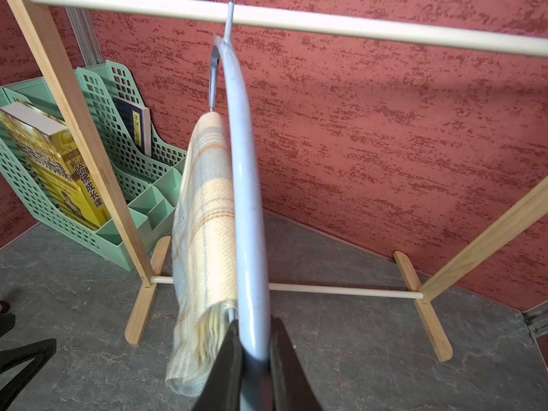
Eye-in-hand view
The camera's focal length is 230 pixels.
Of the spot at pixel (55, 173) and the spot at pixel (477, 360), the one with the larger depth is the spot at pixel (477, 360).
